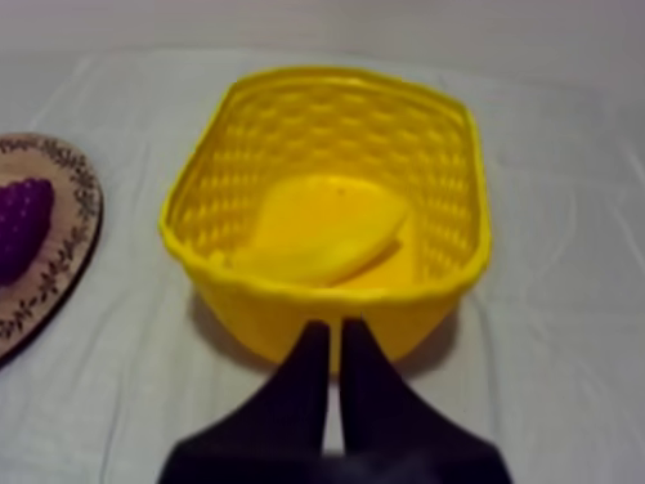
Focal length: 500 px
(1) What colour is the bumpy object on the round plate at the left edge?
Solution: The bumpy object on the plate is purple.
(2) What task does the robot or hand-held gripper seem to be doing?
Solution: Moving an item into or out of a basket
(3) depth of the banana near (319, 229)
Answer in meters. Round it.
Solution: 0.39 meters.
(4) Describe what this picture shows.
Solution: A dark two-fingered gripper is in front of a yellow basket holding a yellow, banana-like object, with a patterned round plate carrying a purple bumpy object to the left, all on a pale, wrinkled covering.
